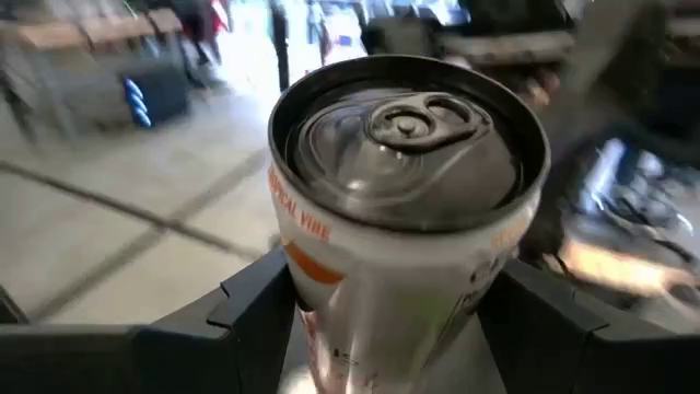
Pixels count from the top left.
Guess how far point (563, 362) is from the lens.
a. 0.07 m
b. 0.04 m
a. 0.07 m

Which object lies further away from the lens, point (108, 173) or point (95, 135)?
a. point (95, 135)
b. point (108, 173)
a. point (95, 135)

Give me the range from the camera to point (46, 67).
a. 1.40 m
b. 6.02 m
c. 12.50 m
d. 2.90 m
d. 2.90 m

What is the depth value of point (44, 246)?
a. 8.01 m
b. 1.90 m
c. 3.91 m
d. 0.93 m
b. 1.90 m

